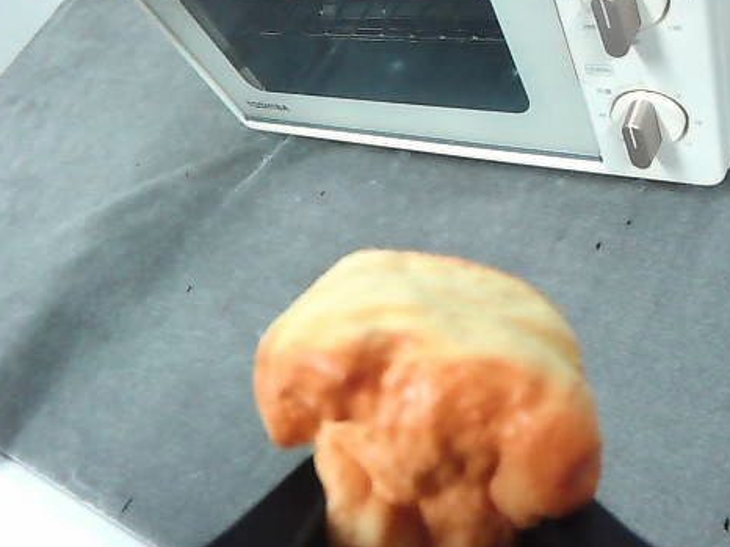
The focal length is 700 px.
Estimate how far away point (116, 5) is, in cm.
81.9
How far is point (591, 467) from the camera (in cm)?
8.3
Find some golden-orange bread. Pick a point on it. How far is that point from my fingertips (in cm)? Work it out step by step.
Where the fingertips would meet: pixel (428, 446), depth ≈ 12.3 cm
Golden-orange bread: pixel (430, 372), depth ≈ 8.0 cm
Forward = object depth - fingertip depth = 8.0 - 12.3 = -4.3 cm
Right of the fingertips ≈ 0.0 cm
Down from the fingertips ≈ -1.9 cm
Distance = √(forward² + right² + down²) = √((-4.3)² + 0.0² + (-1.9)²) = 4.7 cm
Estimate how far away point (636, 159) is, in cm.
34.7
